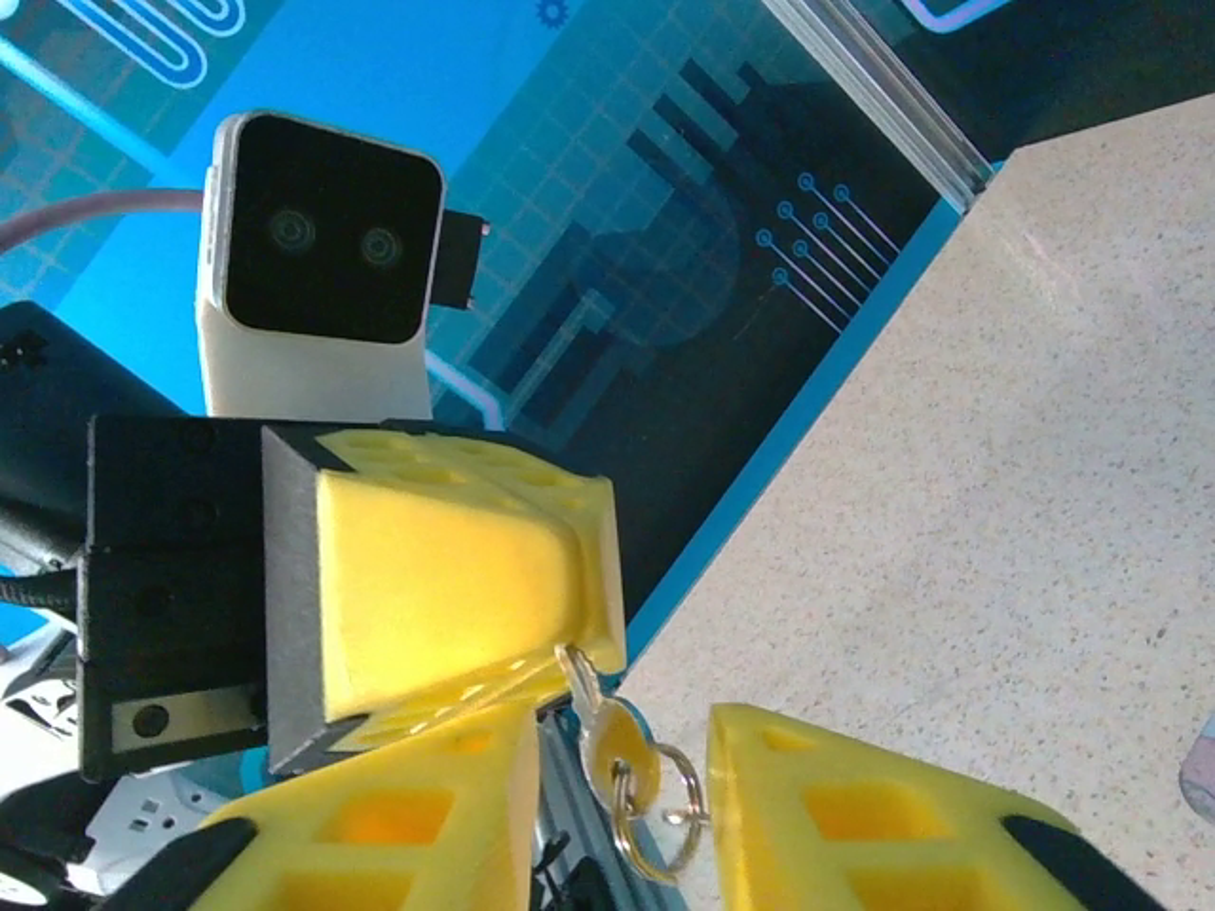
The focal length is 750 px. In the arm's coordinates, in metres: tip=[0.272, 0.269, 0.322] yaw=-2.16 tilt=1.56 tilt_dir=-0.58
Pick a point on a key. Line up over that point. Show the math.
Key: pixel (612, 741)
Going straight down, the gripper lands at: (621, 739)
Error right in the image ≈ 0.003 m
Error up in the image ≈ -0.005 m
Image right, in the arm's axes = (cos(yaw), sin(yaw)) = (cos(-2.16), sin(-2.16)) = (-0.556, -0.831)
Image up, in the arm's axes = (-sin(yaw), cos(yaw)) = (0.831, -0.556)
Move = error right · image right + error up · image up = 0.003 · (-0.556, -0.831) + (-0.005) · (0.831, -0.556) = (-0.006, 0.000) m
Goal = tip + move = (0.272, 0.269) + (-0.006, 0.000) = (0.266, 0.269) m
Distance to move = √((-0.006)² + 0.000²) = 0.006 m
Lined up before the move (within 0.02 m)? 0.006 < 0.02, so yes
